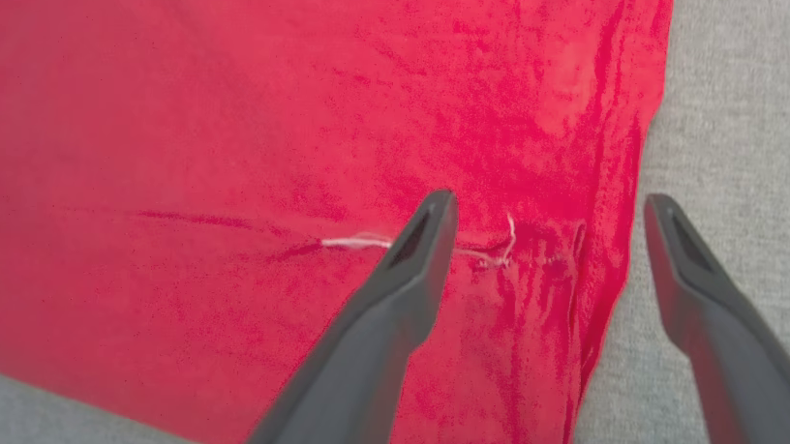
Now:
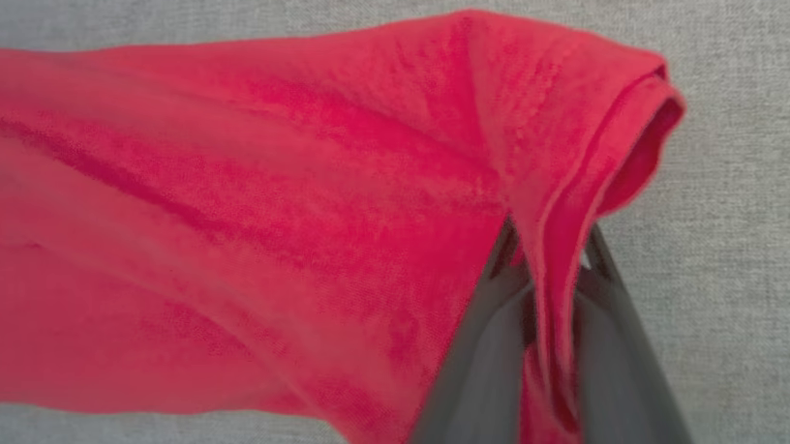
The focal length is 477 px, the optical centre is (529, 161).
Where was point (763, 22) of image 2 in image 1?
out of view
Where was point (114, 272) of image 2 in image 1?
hidden
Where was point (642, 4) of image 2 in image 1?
out of view
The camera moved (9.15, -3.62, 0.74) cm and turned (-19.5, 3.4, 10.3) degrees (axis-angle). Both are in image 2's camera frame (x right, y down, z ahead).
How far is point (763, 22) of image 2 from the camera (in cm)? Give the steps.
Same point in image 1: out of view, so can't triangulate
Depth by eye ≈ 13.9 cm
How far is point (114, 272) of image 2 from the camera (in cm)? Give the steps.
Same point in image 1: hidden, so can't triangulate
Depth by eye ≈ 15.5 cm
